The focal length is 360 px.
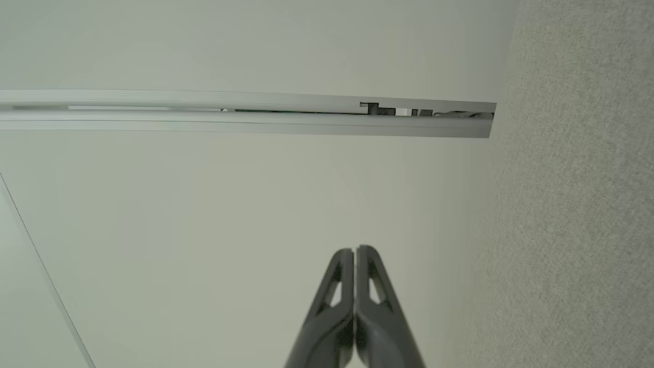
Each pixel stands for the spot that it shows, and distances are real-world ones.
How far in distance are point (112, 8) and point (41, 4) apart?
0.434 feet

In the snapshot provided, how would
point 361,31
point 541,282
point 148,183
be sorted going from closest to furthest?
point 541,282 → point 361,31 → point 148,183

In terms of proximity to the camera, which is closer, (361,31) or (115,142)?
(361,31)

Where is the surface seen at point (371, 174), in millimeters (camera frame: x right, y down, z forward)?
(91, -19, 735)

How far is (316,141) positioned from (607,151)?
1.842 ft

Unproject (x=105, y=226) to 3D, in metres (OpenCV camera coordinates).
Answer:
(-0.509, 0.099, 0.863)

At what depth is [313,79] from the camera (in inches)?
26.63

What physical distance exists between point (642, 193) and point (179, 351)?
113.6 centimetres

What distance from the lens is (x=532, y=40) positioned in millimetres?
317

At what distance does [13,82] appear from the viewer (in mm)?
737

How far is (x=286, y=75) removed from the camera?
2.224 ft

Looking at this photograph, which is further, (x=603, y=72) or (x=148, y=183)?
(x=148, y=183)

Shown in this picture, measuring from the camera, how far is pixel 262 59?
0.670m

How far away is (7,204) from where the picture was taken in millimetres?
861

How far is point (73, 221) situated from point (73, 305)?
28.0 cm

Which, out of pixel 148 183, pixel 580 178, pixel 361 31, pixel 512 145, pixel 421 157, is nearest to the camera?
pixel 580 178

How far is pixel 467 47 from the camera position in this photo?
2.033ft

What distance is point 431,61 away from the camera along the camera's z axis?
63.7cm

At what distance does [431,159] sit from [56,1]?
0.731 meters

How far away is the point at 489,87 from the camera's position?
0.645 metres

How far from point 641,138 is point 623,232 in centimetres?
4.7

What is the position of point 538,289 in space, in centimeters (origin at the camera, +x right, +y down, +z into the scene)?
(15.6, 7.8, 25.5)

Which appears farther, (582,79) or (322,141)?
(322,141)
